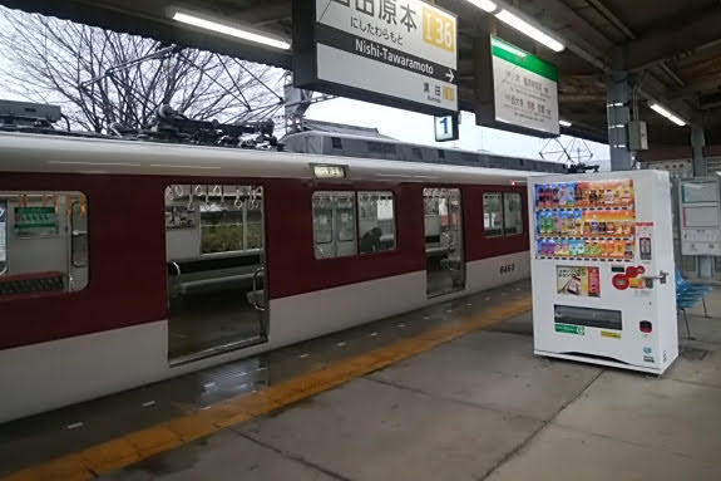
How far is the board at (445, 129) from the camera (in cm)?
660.0
